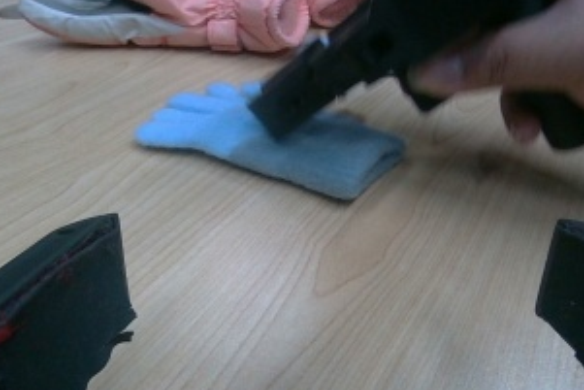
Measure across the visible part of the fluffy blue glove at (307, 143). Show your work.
True size ≈ 12.8 cm
Edge pixels: (168, 105), (391, 166)
Apparent size = √((391 − 168)² + (166 − 105)²) = 231 px
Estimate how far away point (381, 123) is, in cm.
25.1
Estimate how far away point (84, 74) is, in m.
0.29
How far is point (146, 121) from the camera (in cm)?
24.2
